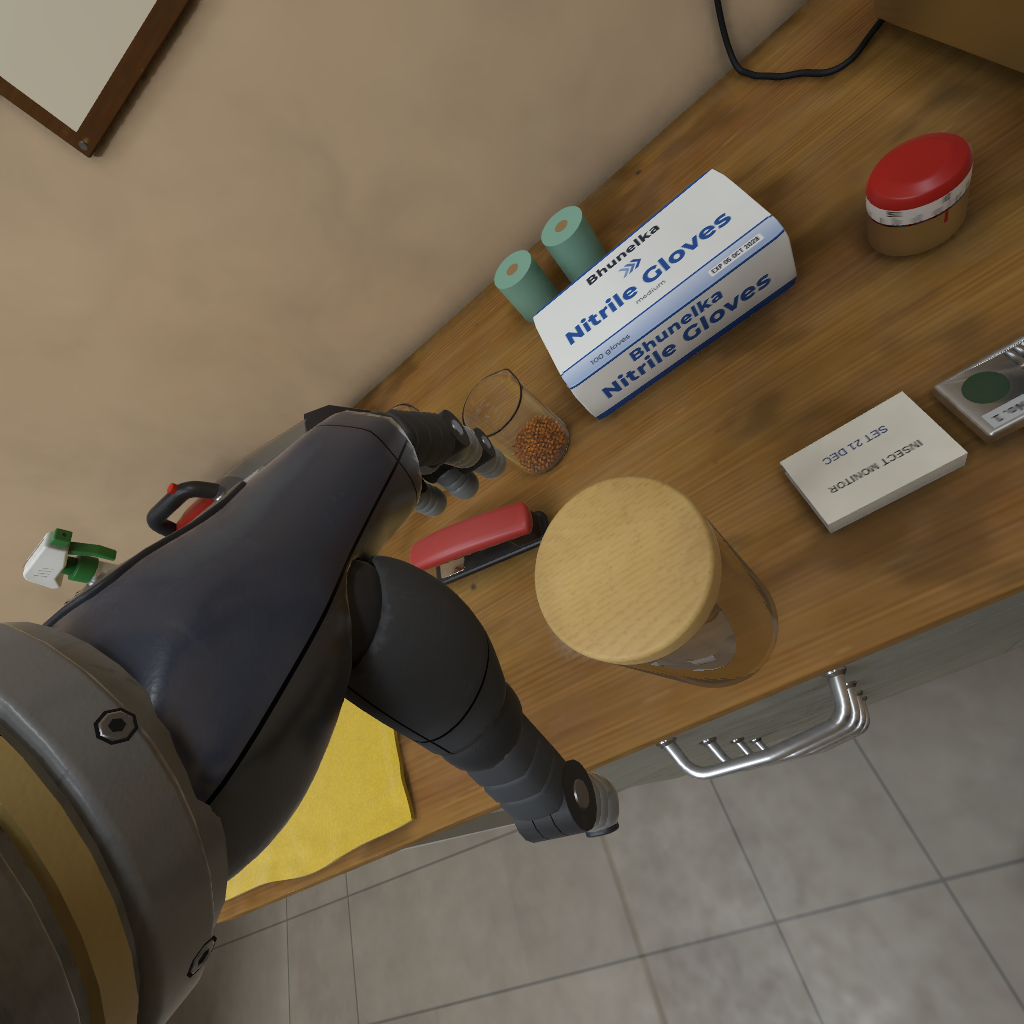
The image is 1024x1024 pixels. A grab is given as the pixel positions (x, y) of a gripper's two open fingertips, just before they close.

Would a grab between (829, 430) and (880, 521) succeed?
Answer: Yes

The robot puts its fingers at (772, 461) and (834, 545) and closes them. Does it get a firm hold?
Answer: No

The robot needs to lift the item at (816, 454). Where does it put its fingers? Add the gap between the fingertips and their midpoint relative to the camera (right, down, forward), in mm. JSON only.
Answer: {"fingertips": [[831, 426], [907, 511]], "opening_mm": 83, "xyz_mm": [258, -33, 372]}

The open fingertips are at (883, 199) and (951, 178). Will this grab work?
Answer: No

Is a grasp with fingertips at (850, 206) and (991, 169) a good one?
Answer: Yes

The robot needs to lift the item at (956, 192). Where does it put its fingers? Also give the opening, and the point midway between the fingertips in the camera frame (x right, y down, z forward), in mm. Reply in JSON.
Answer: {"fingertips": [[850, 215], [990, 177]], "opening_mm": 83, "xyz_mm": [307, -239, 390]}

